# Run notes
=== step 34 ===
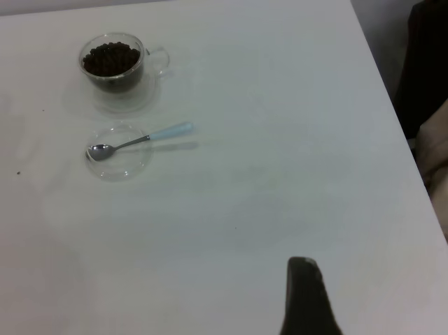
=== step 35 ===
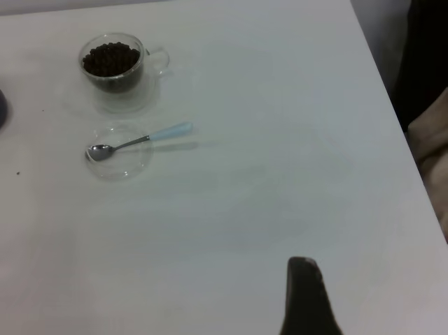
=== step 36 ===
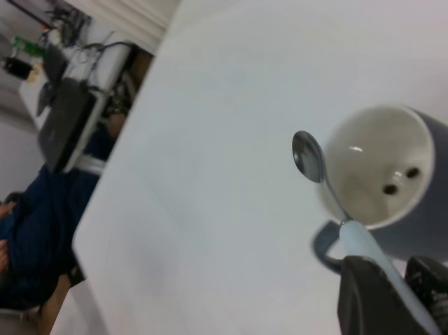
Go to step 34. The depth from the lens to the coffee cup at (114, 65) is 0.586 meters.
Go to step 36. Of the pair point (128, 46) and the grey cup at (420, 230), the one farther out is point (128, 46).
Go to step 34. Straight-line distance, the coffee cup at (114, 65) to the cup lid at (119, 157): 0.128 meters.
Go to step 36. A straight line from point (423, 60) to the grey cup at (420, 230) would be 0.167 meters long.
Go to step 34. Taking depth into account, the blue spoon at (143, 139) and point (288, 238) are 0.235 meters apart.
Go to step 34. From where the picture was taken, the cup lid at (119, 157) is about 0.569 meters away.
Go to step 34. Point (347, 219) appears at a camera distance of 0.513 meters.
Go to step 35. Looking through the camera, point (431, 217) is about 0.513 meters away.
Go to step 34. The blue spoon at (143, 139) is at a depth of 0.581 meters.
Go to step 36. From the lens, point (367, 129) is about 0.260 meters away.
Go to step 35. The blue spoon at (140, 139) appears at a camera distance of 0.580 meters.
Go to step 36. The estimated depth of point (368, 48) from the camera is 0.384 meters.
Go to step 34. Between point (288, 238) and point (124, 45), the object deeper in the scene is point (124, 45).
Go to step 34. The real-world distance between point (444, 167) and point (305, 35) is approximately 0.302 meters.
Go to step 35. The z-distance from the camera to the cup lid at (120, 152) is 0.573 meters.
